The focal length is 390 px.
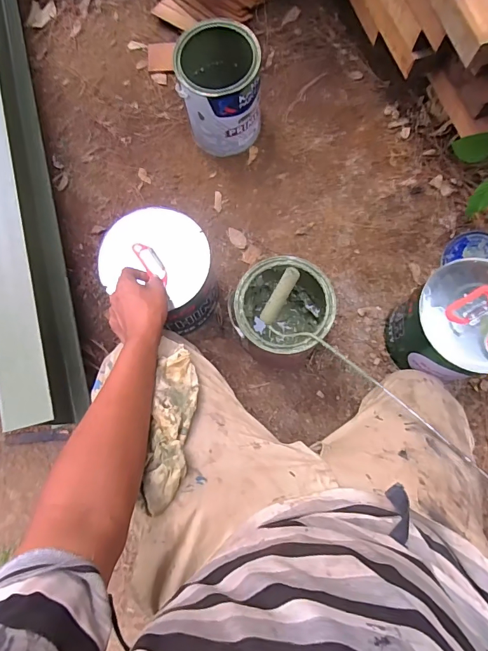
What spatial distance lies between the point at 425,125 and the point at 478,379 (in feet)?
1.852

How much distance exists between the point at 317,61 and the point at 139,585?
3.646ft

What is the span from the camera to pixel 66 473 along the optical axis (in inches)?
14.19

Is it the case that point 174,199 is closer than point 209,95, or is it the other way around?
point 209,95

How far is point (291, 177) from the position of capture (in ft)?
2.956

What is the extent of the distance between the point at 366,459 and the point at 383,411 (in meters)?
0.116

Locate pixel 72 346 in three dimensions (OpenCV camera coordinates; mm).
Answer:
(-319, 40, 735)

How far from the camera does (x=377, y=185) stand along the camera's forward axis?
884mm

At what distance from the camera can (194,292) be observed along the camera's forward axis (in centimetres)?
65.7

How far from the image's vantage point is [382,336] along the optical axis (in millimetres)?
808

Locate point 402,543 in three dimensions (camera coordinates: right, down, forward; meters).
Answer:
(0.174, 0.239, 0.433)

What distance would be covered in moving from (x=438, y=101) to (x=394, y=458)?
0.791 metres

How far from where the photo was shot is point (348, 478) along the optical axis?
1.660 feet

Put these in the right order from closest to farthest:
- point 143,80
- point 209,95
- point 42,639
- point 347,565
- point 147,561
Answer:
1. point 42,639
2. point 347,565
3. point 147,561
4. point 209,95
5. point 143,80

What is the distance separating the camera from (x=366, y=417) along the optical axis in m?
0.617

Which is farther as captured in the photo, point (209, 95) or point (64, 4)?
point (64, 4)

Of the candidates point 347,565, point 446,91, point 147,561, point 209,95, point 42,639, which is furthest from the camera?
point 446,91

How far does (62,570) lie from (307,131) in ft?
3.094

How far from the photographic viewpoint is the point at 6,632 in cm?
22.7

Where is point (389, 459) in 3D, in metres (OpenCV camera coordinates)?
(0.200, 0.183, 0.539)

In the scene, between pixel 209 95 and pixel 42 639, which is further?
pixel 209 95

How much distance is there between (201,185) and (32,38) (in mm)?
613

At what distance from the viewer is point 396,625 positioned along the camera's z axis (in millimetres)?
268
